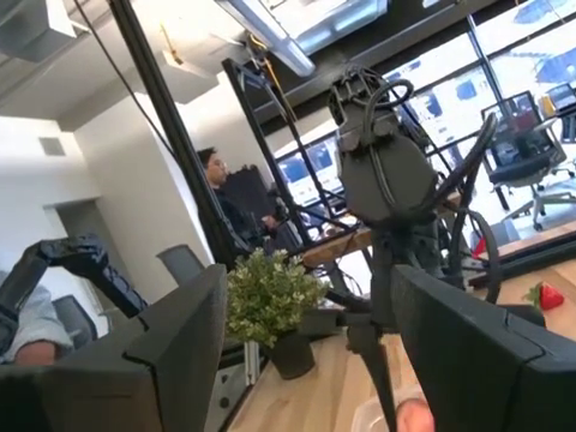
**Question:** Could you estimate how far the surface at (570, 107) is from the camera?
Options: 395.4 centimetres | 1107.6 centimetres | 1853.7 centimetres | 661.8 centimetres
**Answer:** 395.4 centimetres

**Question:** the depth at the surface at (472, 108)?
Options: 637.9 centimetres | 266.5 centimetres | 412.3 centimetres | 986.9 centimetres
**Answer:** 412.3 centimetres

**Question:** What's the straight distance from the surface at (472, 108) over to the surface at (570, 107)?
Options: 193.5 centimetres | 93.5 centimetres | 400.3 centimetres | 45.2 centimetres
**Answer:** 93.5 centimetres

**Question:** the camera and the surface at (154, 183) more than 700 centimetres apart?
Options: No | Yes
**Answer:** No

